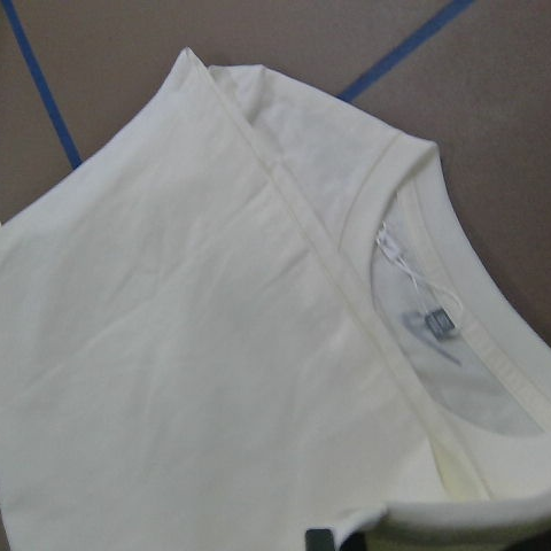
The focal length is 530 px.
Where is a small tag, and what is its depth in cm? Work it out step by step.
Position in the image: (440, 321)
Endpoints: (431, 311), (448, 336)
Span in pixels = √((448 - 431)² + (336 - 311)²) = 30 px
Real span ≈ 1.5 cm
Depth = focal length · real span / span in pixels = 530 · 1.5 / 30 = 26.5 cm
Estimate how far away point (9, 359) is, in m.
0.398
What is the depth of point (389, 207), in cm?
30.1
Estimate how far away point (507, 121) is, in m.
0.287
